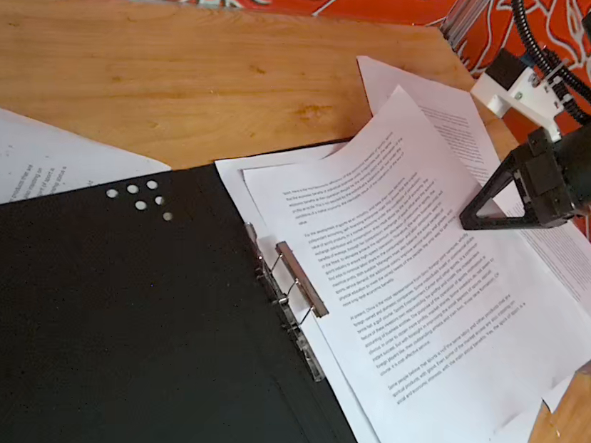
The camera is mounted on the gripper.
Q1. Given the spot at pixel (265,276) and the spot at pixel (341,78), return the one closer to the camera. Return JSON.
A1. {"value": "spot at pixel (265,276)"}

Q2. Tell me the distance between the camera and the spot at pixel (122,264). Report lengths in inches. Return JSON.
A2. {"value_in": 14.8}

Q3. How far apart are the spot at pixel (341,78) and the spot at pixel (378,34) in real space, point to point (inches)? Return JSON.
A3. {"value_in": 5.7}

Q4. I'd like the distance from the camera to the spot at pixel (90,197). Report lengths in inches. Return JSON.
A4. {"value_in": 15.6}

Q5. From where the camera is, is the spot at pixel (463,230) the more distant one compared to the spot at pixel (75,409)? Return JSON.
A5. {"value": true}

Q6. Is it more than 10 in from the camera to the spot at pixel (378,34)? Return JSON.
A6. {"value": true}

